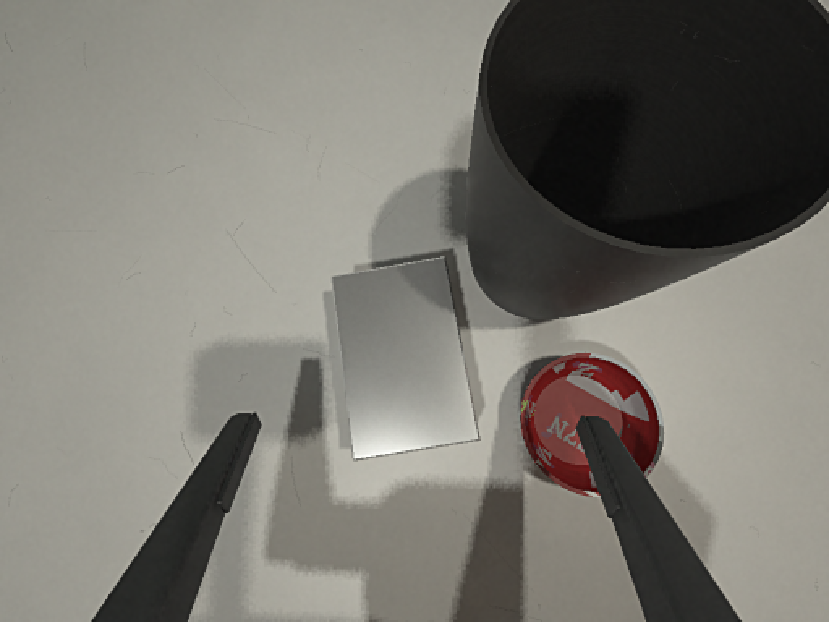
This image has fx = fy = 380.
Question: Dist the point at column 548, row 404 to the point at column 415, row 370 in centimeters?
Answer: 6.4 cm

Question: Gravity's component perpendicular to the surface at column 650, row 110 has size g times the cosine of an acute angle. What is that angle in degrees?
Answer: 88 deg

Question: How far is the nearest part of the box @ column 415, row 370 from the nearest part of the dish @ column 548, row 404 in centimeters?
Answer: 1.8 cm

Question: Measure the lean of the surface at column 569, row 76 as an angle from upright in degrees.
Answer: 2 deg

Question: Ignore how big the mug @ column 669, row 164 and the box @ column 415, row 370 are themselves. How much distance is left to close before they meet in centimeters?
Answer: 1.0 cm

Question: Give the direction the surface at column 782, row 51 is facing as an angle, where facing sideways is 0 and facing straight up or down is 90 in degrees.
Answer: 0 deg

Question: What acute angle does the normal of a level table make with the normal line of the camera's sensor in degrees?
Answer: 12 deg

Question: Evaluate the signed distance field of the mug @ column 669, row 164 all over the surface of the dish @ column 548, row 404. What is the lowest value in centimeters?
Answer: 1.5 cm

